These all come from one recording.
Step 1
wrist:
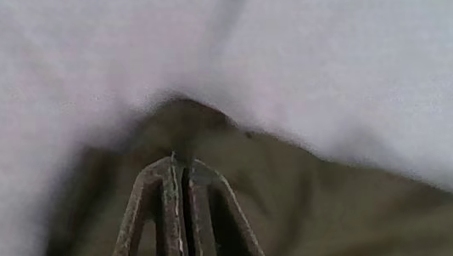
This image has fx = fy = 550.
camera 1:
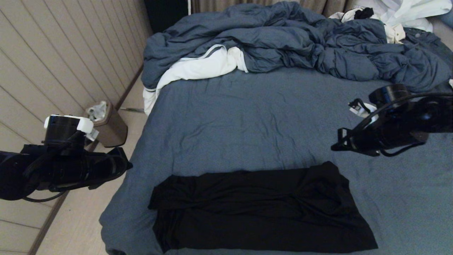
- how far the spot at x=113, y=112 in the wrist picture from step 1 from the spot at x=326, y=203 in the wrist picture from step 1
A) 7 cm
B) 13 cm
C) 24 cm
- B
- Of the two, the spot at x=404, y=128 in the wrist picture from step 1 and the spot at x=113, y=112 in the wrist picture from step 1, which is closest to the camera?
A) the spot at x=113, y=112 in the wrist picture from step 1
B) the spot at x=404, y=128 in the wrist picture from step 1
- A
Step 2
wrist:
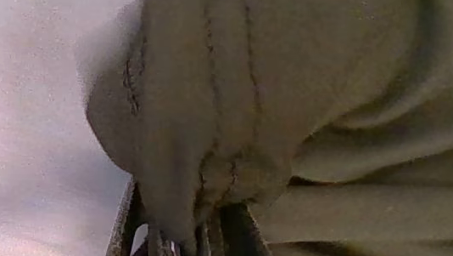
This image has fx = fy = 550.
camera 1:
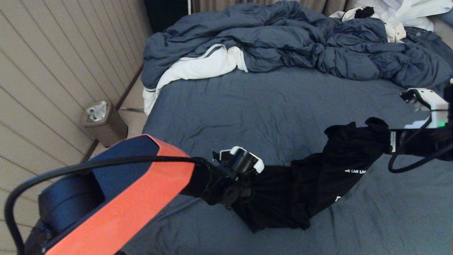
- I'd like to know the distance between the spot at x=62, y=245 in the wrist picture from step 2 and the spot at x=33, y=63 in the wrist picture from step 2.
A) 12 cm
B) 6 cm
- B
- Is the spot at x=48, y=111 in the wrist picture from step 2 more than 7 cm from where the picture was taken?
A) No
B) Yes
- B
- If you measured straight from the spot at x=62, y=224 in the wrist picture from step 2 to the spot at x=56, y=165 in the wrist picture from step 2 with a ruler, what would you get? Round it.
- 2 cm
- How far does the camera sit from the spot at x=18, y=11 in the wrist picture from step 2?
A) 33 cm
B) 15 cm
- B
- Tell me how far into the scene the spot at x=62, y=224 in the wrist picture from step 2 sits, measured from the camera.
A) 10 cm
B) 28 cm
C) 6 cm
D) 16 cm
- D
